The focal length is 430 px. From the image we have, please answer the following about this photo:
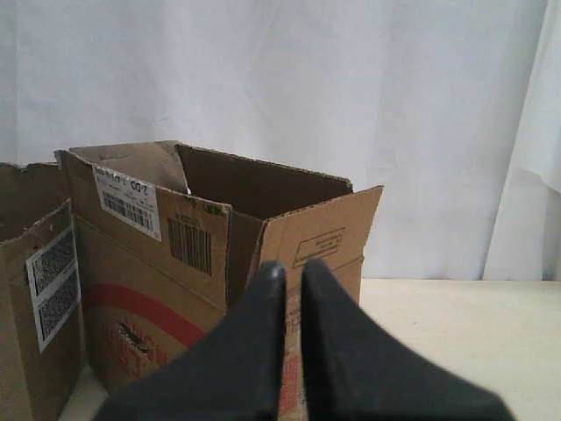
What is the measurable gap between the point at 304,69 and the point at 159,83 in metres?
0.20

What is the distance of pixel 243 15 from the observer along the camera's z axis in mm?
583

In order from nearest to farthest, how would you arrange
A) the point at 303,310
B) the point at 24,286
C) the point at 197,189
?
the point at 303,310 < the point at 24,286 < the point at 197,189

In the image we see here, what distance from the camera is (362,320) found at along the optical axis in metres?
0.08

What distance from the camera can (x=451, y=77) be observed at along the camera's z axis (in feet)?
2.04

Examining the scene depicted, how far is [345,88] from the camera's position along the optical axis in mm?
616

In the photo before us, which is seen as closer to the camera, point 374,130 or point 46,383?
point 46,383

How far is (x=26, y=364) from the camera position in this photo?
0.33 m

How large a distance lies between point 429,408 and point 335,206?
0.22m

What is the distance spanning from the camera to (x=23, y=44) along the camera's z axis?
1.908ft

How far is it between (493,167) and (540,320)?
0.741 ft

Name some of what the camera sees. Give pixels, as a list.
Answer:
- cardboard box (149,264)

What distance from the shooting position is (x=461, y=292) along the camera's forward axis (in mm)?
667

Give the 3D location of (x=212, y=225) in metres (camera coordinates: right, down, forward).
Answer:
(-0.037, 0.018, 0.239)

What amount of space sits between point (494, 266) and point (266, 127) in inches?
16.97

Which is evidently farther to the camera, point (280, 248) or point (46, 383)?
point (46, 383)

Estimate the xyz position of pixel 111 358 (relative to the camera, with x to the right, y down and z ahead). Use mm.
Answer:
(-156, 153, 404)

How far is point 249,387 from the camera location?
2.28 inches
